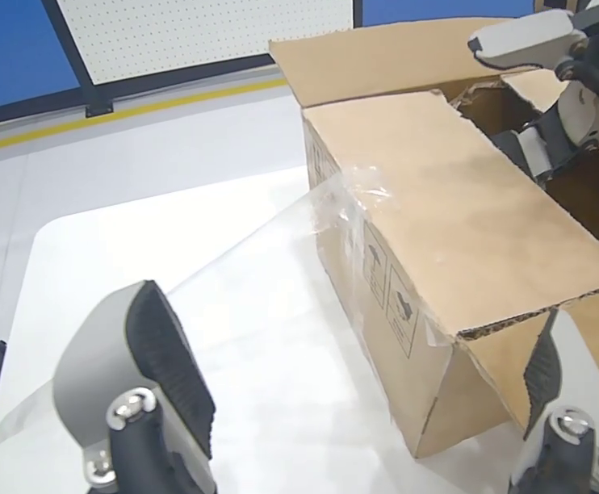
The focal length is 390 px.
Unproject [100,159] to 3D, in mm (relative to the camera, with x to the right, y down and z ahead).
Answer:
(-908, -397, 1922)

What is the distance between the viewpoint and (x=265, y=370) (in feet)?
1.091

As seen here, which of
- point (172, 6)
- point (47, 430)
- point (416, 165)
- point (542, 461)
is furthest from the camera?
point (172, 6)

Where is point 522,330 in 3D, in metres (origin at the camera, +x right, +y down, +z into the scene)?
(0.093, 0.034, 0.147)

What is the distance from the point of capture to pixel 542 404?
3.38 inches

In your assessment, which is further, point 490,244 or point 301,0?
point 301,0

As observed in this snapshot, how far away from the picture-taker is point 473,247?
0.190 metres

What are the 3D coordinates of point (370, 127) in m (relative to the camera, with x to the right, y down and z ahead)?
(0.051, -0.087, 0.284)

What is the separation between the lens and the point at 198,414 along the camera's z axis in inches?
4.12

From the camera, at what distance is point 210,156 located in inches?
73.30

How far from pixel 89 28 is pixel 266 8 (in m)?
0.889

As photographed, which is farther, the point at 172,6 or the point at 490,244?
the point at 172,6

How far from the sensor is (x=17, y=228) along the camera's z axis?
1.586 m

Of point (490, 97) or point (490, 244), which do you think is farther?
point (490, 97)

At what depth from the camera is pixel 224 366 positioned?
0.341m

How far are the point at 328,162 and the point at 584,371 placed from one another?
0.698 feet

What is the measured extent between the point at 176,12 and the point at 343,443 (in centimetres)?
237.8

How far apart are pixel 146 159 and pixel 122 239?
1.533 m

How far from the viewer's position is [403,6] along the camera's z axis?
2375 millimetres

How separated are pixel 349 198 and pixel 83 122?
2.366 m

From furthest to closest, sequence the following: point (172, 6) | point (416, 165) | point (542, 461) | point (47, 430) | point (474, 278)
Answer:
point (172, 6) > point (47, 430) > point (416, 165) > point (474, 278) > point (542, 461)

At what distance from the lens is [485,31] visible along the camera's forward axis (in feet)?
0.601

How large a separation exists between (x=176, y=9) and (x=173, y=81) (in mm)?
355
